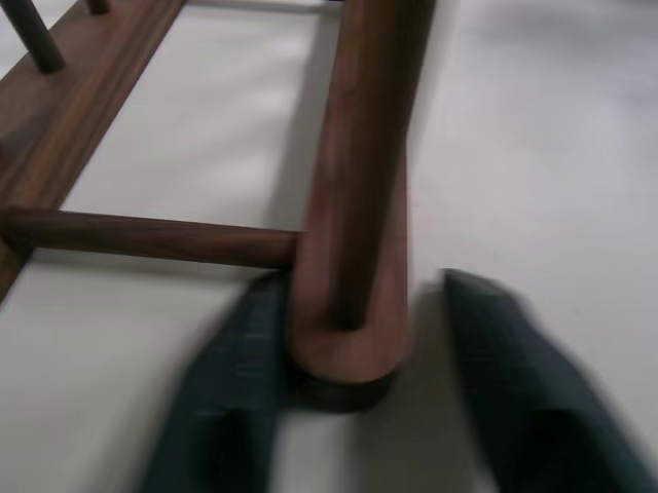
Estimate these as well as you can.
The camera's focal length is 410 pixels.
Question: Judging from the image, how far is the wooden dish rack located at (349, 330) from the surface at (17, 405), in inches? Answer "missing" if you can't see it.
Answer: 2.9 inches.

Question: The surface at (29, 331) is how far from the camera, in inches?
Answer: 3.8 inches.

